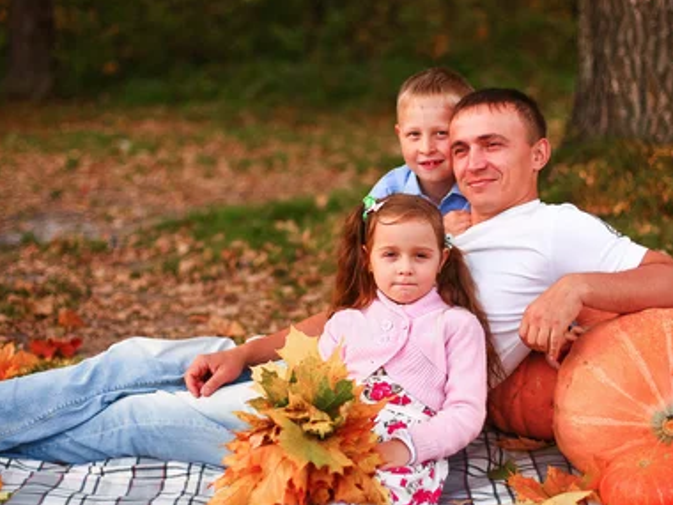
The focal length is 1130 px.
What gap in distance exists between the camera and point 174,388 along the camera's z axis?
14.4ft

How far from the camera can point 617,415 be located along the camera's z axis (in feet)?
12.4

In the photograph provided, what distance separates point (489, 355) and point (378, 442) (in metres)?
0.69

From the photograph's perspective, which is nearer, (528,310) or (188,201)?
(528,310)

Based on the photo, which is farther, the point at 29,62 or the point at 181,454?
the point at 29,62

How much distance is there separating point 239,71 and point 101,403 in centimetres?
1546

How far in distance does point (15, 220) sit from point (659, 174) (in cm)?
585

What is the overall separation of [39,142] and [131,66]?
5.49 metres

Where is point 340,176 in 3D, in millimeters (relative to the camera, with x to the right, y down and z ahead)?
(52, -880, 13027)

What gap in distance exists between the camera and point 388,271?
3889mm

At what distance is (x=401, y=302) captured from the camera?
3.93 metres

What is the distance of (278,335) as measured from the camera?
4.42 meters

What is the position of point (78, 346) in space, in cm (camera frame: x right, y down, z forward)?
(-144, 53, 634)

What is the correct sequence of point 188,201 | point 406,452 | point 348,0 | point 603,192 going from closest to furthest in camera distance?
1. point 406,452
2. point 603,192
3. point 188,201
4. point 348,0

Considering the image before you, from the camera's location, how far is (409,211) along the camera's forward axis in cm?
385

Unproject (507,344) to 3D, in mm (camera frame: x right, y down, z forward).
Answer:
(628, 339, 4122)

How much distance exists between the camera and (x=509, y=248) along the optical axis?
4.07 meters

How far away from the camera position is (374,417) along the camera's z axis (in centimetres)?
359

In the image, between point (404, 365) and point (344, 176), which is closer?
point (404, 365)

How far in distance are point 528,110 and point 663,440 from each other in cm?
127

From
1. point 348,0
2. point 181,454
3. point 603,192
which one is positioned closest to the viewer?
point 181,454

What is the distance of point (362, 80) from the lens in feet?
62.6

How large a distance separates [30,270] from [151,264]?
0.90m
